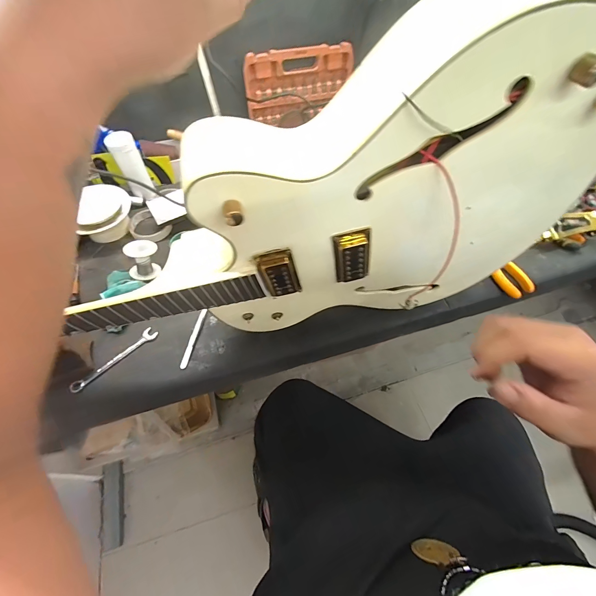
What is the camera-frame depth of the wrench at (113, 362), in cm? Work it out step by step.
Edges: (70, 390), (155, 331)
Physical size across the view ≈ 16.8 cm
Apparent size = √((155 − 70)² + (390 − 331)²) = 103 px
Focal length ≈ 300 px
Depth = focal length × physical size / apparent size = 300 × 16.8 / 103 = 48.9 cm
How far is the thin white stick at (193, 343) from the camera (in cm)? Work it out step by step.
Edges: (205, 309), (182, 369)
Physical size across the view ≈ 11.2 cm
Apparent size = √((205 − 182)² + (369 − 309)²) = 64 px
Depth = focal length × physical size / apparent size = 300 × 11.2 / 64 = 52.5 cm
